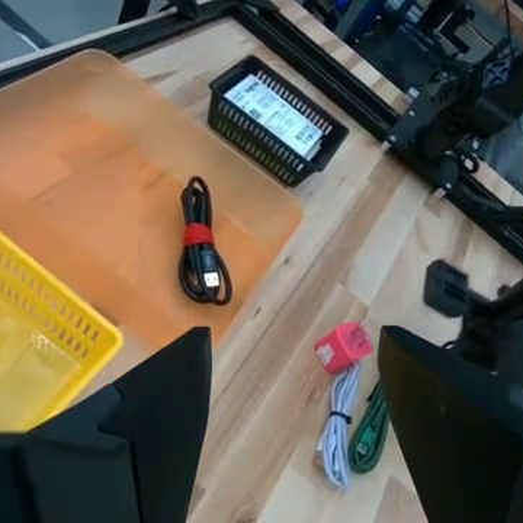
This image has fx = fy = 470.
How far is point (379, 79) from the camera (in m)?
0.84
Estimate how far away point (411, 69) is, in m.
2.64
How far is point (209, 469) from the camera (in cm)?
34.9
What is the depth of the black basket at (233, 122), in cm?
52.7
